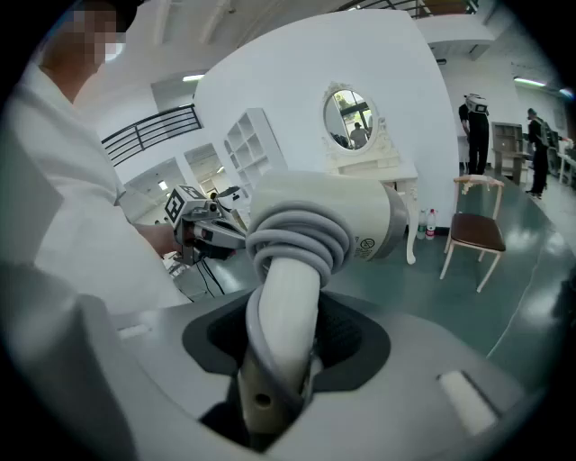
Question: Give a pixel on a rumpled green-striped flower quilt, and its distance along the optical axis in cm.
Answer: This image doesn't seem to have a rumpled green-striped flower quilt in it.

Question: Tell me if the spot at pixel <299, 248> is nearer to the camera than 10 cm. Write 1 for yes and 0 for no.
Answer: 1

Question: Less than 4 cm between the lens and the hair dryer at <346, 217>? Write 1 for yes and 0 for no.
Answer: 0

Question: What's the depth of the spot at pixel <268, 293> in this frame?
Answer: I'd say 7.3 cm.

